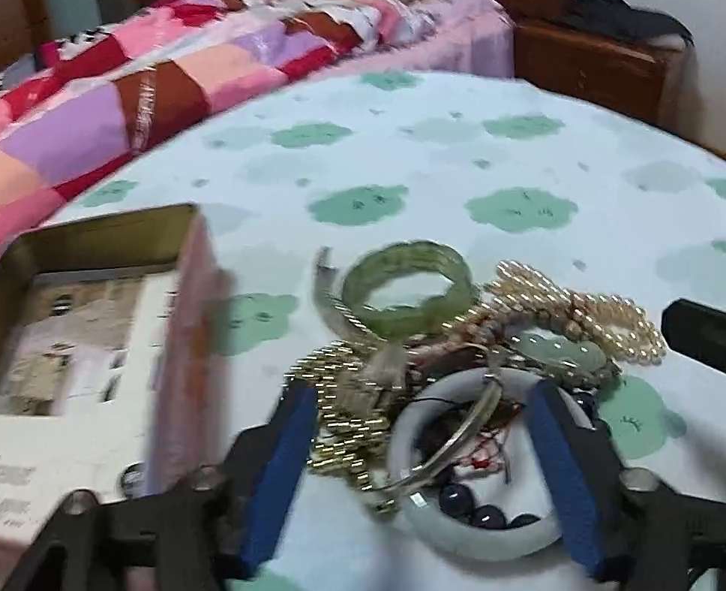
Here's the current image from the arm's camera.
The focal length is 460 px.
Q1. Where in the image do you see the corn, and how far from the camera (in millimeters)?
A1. I can't find the corn in this picture.

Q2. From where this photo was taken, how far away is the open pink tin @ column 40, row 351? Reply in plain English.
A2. From where the picture was taken, the open pink tin @ column 40, row 351 is about 225 mm away.

